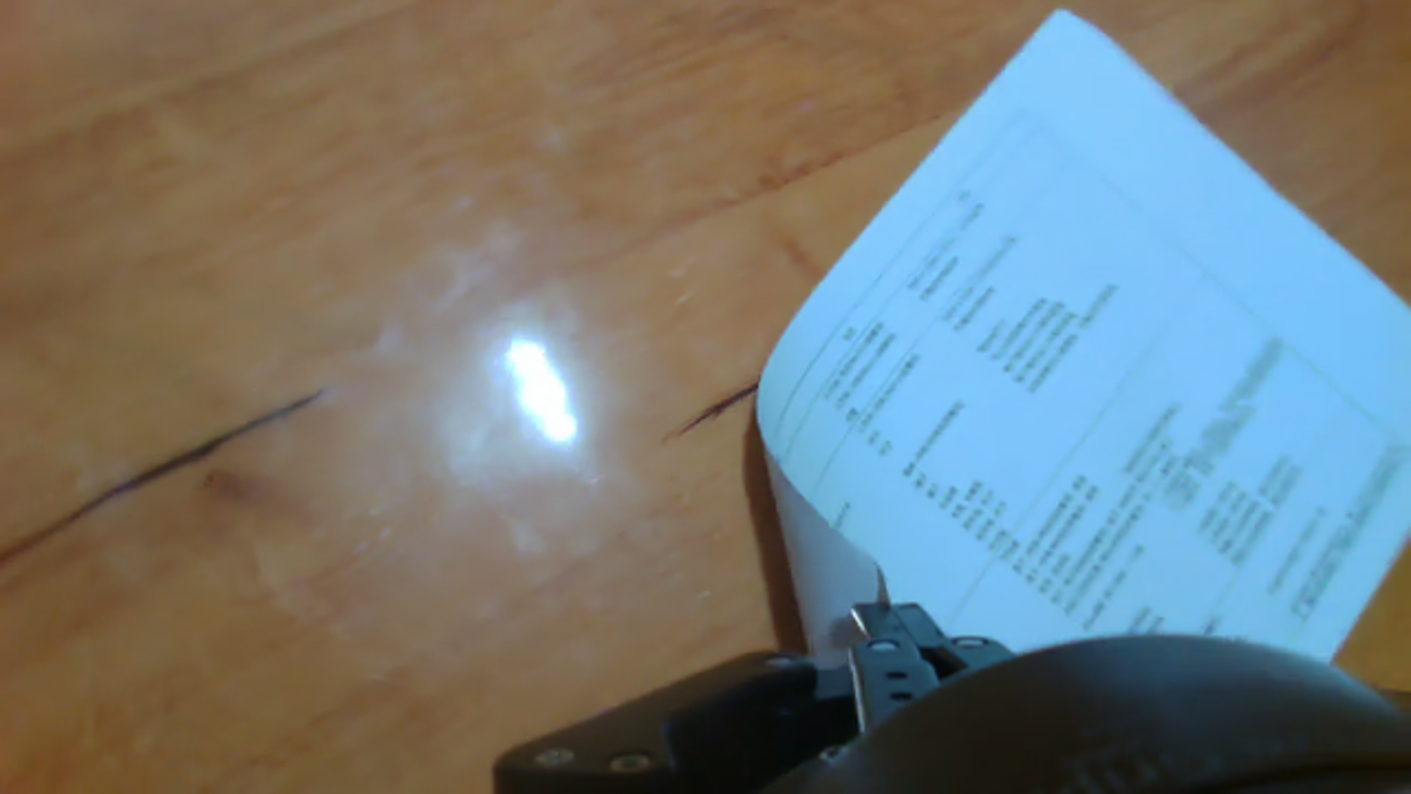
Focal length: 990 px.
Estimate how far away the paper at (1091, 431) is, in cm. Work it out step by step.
Real size ≈ 21.0 cm
Edges: (862, 231), (1337, 646)
Apparent size = √((1337 − 862)² + (646 − 231)²) = 631 px
Distance from the camera = focal length × real size ÷ apparent size = 990 × 21.0 ÷ 631 = 32.9 cm
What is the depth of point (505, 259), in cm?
31.0
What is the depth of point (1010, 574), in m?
0.317
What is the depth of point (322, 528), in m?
0.289
